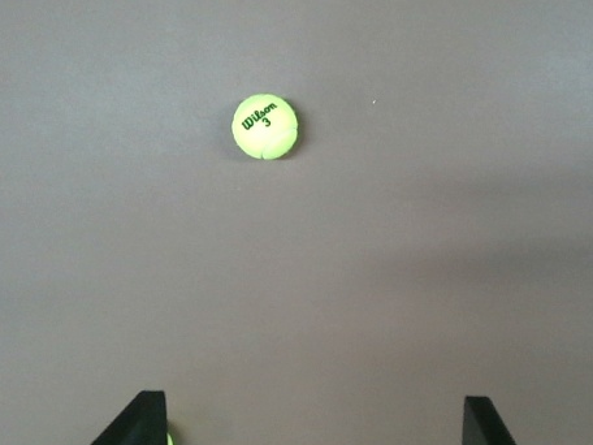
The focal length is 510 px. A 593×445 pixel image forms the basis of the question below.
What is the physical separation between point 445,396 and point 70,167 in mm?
529

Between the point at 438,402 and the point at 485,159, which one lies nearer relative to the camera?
the point at 485,159

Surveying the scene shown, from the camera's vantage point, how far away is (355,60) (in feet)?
1.84

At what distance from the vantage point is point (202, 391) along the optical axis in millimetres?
643

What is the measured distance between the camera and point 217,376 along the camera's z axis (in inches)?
25.14

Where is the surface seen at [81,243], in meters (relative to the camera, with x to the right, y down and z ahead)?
(-0.253, 0.026, 0.623)

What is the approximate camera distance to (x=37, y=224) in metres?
0.62

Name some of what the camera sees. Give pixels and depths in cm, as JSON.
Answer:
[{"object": "ball", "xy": [265, 126], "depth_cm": 51.9}]

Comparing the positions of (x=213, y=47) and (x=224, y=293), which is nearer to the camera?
(x=213, y=47)

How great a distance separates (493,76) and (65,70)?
479 millimetres

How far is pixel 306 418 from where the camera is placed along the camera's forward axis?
2.095 feet

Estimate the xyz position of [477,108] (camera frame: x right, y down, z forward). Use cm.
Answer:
(20.7, -13.0, 55.8)

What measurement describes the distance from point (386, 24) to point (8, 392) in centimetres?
64.2

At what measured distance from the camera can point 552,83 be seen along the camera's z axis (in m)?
0.55

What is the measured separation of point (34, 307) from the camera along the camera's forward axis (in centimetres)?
64.2

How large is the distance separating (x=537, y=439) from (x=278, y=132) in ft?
1.67

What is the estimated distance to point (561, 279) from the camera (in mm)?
582
